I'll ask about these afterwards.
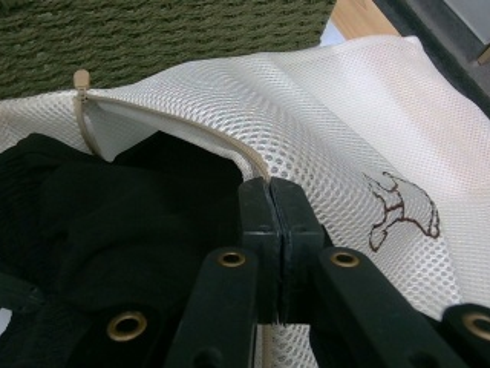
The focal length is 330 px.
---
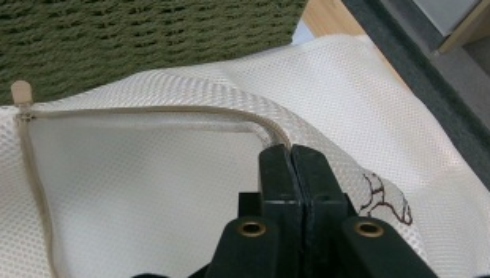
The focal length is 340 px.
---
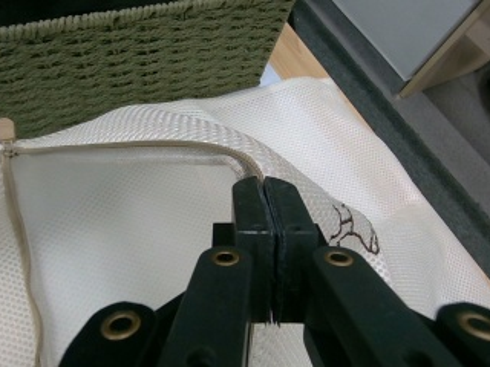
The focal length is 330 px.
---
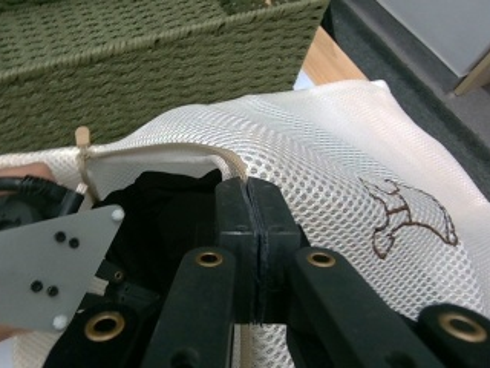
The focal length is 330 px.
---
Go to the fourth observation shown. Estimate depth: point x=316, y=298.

It's 6.2 cm away.

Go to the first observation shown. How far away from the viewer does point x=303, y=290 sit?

Roughly 8.1 cm from the viewpoint.

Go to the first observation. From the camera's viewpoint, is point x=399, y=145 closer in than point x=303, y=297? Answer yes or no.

no

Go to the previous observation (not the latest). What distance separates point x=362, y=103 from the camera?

137.6 cm.

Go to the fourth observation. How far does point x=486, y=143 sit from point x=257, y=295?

It's about 147.3 cm.

